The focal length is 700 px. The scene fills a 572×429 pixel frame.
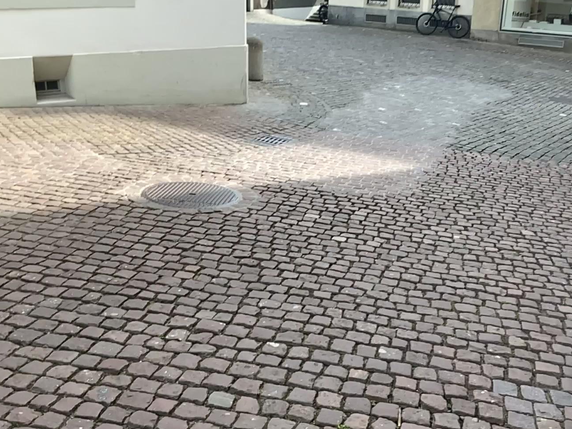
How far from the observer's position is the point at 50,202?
473 cm

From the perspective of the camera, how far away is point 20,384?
8.37ft

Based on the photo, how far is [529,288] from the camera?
3792 mm

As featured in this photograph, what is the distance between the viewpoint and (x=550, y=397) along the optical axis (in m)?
2.71

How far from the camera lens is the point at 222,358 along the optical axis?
2852 millimetres

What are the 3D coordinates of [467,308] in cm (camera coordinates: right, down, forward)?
(90, 47, 348)

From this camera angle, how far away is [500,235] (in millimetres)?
4663

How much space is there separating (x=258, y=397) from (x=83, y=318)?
0.95 m

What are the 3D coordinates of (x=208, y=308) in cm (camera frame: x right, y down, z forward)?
(-36, 44, 328)

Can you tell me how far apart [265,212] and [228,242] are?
2.23ft

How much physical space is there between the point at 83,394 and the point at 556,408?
1.75 m

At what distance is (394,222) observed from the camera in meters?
4.78

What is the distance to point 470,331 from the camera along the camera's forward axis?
3223 millimetres

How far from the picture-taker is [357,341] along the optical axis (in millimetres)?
3060

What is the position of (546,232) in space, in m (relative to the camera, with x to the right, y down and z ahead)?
(1.81, 0.13, 4.82)
